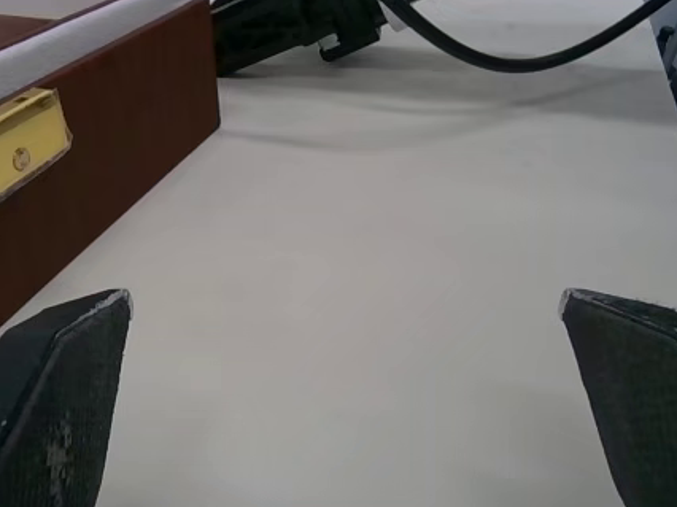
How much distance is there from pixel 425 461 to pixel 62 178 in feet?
0.38

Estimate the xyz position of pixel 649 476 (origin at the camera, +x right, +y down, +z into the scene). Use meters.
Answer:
(0.039, 0.028, 0.080)

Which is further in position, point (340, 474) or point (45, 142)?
point (45, 142)

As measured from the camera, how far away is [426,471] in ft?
0.40

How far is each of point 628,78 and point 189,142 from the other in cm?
20.2

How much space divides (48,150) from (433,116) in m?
0.16

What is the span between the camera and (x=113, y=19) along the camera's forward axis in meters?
0.18

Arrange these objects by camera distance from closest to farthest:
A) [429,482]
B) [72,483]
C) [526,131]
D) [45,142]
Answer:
[72,483] → [429,482] → [45,142] → [526,131]

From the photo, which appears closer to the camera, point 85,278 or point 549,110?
point 85,278

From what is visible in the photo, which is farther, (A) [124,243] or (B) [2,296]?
(A) [124,243]

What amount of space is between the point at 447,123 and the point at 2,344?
0.21 meters

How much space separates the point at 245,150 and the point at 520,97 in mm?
124

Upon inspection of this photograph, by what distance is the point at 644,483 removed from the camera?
81mm

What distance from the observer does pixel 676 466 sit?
75 mm

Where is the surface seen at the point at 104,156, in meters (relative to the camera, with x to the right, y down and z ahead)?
(-0.069, -0.029, 0.180)

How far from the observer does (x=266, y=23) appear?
11.10 inches

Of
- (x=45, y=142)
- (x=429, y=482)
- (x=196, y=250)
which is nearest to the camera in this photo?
(x=429, y=482)

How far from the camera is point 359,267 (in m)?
0.17

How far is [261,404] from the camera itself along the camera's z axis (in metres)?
0.13

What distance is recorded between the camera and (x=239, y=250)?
0.18m

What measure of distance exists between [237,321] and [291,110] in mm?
135

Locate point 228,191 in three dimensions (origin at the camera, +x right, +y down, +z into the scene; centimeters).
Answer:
(-3.8, -2.1, 21.1)

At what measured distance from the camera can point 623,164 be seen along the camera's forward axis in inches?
8.91
